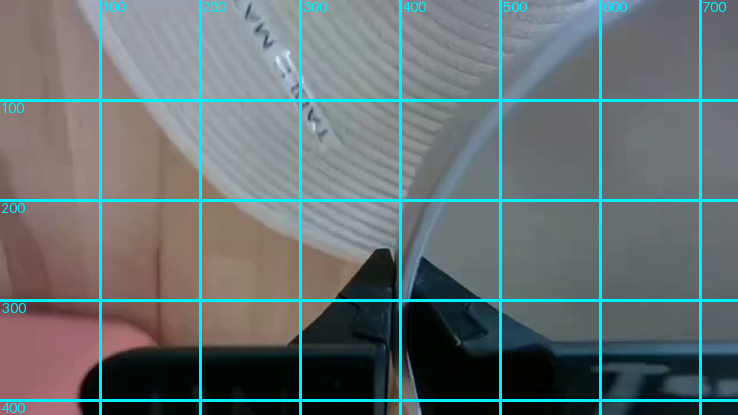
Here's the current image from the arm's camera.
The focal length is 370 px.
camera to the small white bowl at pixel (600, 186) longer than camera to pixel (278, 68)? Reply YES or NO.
NO
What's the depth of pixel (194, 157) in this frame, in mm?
166 millimeters
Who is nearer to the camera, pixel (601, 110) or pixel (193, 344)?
Pixel (601, 110)
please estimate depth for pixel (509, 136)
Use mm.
121 millimeters
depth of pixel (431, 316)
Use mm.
71 millimeters
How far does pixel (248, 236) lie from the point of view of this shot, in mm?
178 millimeters
